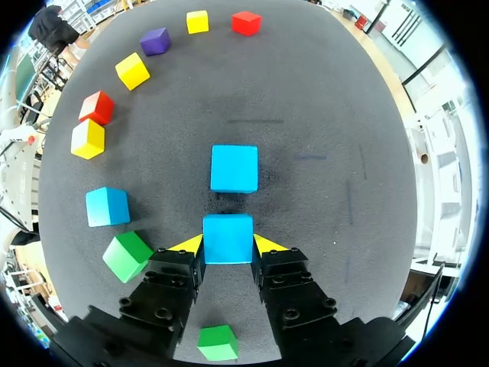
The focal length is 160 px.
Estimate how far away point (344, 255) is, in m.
0.12
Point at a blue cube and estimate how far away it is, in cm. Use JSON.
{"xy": [228, 238], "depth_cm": 9.0}
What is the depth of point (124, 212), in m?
0.12
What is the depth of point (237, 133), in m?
0.14
